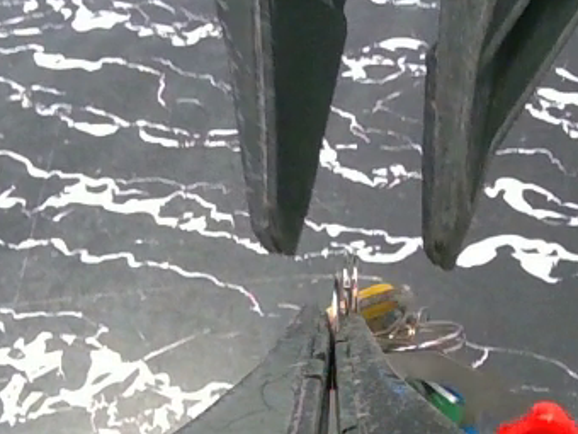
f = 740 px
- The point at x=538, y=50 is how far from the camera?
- 15.7 centimeters
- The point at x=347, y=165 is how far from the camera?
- 39.2 centimeters
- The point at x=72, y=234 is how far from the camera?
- 37.8 centimeters
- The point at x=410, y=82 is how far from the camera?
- 44.2 centimeters
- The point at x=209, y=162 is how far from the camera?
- 40.5 centimeters
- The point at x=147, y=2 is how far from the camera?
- 54.5 centimeters
